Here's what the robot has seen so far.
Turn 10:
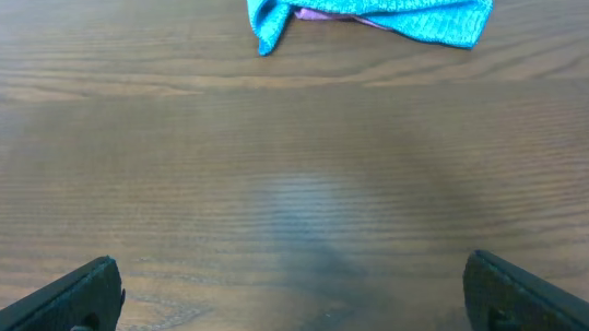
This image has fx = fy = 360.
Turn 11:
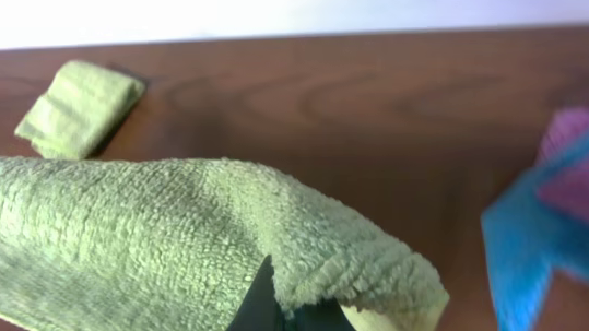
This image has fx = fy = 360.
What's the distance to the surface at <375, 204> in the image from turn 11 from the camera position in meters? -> 0.327 meters
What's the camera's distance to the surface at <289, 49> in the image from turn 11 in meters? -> 0.456 meters
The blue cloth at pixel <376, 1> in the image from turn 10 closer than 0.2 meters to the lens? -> No
